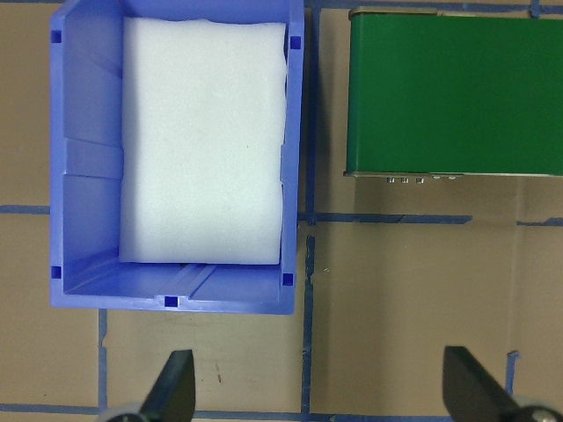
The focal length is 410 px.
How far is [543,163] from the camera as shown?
38.8 cm

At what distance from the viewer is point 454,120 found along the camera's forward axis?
0.39 meters

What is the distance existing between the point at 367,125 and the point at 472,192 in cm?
16.4

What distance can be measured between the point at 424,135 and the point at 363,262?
15.9cm

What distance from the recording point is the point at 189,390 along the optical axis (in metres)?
0.14

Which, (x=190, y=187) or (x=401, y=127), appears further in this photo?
(x=190, y=187)

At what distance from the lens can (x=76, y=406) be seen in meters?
0.49

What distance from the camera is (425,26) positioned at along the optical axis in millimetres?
383

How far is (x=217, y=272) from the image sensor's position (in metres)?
0.42

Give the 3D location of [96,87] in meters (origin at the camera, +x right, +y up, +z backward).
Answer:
(-0.175, 0.115, -0.377)

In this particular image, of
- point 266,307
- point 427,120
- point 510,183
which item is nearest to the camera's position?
point 266,307

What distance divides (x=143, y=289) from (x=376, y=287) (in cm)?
25.6

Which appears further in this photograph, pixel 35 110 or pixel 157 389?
pixel 35 110

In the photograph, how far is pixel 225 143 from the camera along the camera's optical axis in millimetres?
429

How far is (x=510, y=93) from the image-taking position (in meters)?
0.39

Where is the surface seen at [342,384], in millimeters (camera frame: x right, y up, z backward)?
(68, -204, -478)

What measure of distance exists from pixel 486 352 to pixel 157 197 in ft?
1.35

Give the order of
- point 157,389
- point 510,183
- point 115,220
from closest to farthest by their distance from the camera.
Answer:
point 157,389 → point 115,220 → point 510,183

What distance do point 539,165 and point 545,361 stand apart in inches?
9.58

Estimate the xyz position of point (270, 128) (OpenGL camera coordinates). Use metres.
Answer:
(-0.015, 0.087, -0.427)

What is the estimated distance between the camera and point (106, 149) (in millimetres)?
394

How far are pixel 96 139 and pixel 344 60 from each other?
0.27 metres

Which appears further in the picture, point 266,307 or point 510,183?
point 510,183
